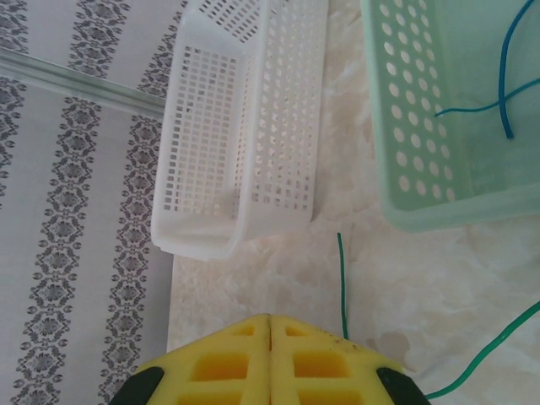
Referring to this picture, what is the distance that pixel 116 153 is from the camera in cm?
72.1

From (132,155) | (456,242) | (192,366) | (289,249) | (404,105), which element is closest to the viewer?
(192,366)

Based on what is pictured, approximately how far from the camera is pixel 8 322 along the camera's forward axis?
22.27 inches

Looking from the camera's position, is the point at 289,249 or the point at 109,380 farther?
the point at 109,380

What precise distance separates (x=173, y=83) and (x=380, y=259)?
38.1 cm

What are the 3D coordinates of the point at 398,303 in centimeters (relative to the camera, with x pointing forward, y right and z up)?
(25.1, 9.8, -7.4)

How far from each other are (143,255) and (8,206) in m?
0.258

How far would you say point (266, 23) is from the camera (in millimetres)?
268

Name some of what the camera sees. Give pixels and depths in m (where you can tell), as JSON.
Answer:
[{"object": "green wire", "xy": [342, 288]}, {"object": "mint basket", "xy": [405, 126], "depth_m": 0.195}, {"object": "white basket", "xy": [203, 126], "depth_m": 0.489}, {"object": "blue wire", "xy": [503, 76]}]

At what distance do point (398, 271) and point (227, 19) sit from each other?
410 millimetres

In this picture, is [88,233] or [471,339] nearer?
[471,339]

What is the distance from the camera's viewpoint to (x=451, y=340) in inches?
8.47

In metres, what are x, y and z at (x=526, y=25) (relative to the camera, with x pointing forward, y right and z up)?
(0.203, 0.158, 0.111)

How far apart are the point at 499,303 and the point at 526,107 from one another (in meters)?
0.118

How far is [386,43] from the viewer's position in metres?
0.204

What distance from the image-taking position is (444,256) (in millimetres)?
227

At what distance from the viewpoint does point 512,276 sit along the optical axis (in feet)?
0.632

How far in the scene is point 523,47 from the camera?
0.663ft
